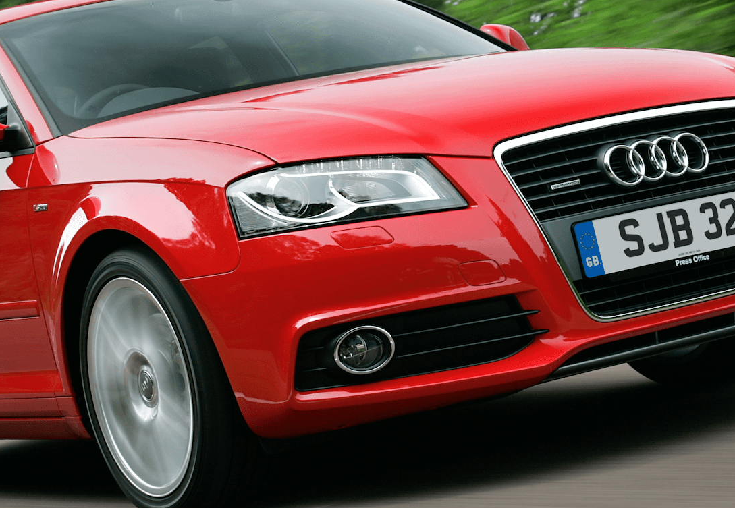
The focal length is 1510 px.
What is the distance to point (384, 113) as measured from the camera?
389 centimetres

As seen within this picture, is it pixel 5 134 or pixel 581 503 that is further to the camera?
pixel 5 134

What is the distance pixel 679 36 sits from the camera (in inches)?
369

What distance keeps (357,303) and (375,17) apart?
6.98 feet

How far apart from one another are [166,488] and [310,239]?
91cm

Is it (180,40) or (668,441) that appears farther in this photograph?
(180,40)

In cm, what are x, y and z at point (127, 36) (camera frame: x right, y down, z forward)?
(-79, -72, 496)

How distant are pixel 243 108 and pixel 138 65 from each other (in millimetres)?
825

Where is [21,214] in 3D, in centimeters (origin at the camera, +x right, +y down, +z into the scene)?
(-103, -12, 443)

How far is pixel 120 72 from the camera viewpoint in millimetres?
4765

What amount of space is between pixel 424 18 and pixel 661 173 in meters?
2.06

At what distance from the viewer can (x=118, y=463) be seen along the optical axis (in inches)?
168

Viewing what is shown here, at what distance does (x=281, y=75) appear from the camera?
15.8ft

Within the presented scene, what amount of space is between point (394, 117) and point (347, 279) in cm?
48

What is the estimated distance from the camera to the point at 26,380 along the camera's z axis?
462 centimetres

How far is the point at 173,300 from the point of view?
387 cm

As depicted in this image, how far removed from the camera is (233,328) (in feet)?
12.3

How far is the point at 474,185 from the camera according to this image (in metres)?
3.69

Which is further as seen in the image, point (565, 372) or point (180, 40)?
point (180, 40)

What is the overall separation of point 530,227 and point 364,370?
21.2 inches

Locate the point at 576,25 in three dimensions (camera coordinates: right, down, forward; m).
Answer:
(1.49, -1.64, 10.84)
